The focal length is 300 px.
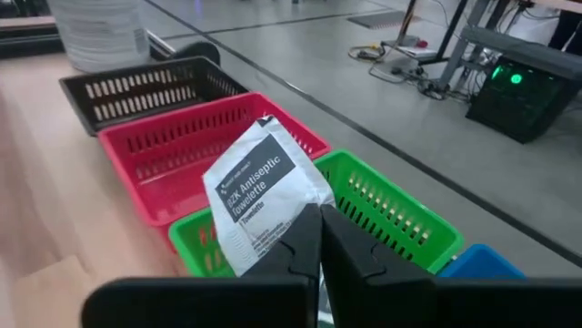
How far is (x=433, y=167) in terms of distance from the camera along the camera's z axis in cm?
178.7

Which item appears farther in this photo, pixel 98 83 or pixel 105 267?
pixel 98 83

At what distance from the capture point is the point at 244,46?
2887mm

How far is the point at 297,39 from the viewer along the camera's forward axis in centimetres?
323.4

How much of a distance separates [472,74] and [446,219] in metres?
1.817

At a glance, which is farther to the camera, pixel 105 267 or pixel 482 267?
pixel 105 267

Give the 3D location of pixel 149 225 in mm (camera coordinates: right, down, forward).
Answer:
(-81, 35, 168)

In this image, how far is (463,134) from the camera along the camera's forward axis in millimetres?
2144

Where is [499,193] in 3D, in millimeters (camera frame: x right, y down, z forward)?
(1198, 164, 1680)

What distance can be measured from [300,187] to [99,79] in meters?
0.291

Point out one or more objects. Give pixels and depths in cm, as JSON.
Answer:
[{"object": "white antiseptic towelette packet", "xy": [275, 206], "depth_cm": 11.5}]

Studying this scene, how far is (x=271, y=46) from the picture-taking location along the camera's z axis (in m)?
2.962

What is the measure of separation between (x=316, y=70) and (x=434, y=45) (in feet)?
4.436

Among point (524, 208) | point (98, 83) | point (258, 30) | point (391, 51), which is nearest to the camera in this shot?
point (98, 83)

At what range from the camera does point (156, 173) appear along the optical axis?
0.885 feet

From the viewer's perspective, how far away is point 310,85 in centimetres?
242.7

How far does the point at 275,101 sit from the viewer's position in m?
2.139

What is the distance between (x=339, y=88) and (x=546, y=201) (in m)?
1.556
